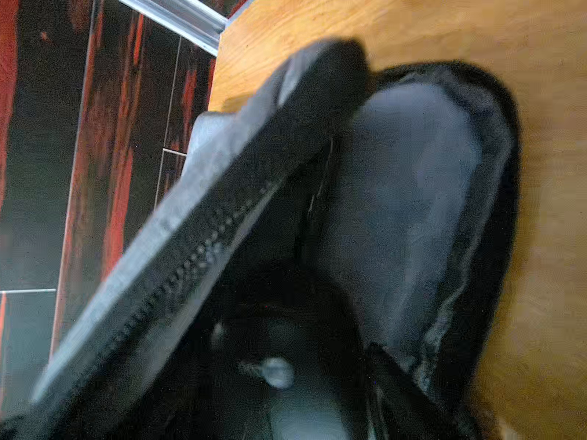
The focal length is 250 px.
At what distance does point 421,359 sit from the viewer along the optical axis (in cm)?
10.2

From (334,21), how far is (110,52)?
0.359 metres

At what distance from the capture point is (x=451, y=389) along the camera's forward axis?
3.69 inches

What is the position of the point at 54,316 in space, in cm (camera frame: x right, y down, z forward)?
(-38.1, 14.3, 35.4)

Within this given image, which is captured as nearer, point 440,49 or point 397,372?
point 397,372

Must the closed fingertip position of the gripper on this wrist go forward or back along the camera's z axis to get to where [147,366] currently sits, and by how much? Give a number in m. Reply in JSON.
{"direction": "back", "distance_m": 0.041}

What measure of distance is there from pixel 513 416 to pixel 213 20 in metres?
0.499

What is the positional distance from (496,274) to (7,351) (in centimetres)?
57.5

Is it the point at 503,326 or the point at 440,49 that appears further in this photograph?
the point at 440,49

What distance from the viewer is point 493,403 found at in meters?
0.090

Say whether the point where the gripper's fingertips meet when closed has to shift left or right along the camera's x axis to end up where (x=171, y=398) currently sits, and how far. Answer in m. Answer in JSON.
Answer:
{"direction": "left", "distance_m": 0.027}

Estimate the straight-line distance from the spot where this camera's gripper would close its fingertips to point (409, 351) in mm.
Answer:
57

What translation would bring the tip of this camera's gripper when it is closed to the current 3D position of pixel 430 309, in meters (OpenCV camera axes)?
(0.062, -0.018, 0.007)

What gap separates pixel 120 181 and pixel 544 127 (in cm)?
46.5

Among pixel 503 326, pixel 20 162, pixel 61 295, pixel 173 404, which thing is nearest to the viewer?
pixel 173 404

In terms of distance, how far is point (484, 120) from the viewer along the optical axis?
9.5 cm

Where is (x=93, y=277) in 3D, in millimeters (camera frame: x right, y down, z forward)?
(-333, 90, 377)

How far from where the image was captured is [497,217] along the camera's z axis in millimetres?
90

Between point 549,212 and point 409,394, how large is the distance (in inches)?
2.70

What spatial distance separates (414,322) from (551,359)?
3.7 centimetres

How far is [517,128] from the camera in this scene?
0.090 metres

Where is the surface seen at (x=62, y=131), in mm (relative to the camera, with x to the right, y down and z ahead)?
(-332, -118, 321)

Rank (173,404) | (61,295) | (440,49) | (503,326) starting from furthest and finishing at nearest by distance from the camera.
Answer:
1. (61,295)
2. (440,49)
3. (503,326)
4. (173,404)

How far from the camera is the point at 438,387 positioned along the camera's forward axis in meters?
0.096

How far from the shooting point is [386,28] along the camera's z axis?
0.454 ft

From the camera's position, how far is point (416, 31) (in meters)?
0.125

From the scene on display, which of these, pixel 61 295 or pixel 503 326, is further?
pixel 61 295
